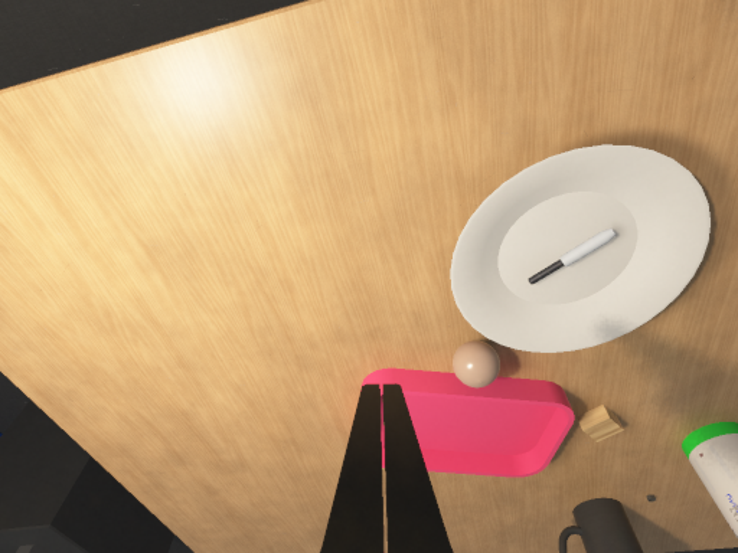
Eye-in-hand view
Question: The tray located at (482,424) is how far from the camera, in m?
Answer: 0.482

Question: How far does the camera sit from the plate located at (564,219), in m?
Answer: 0.330

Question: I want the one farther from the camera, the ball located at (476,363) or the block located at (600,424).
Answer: block

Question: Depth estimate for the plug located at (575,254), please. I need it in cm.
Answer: 33.8

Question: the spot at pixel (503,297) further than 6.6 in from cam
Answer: yes

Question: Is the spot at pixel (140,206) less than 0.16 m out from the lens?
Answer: no

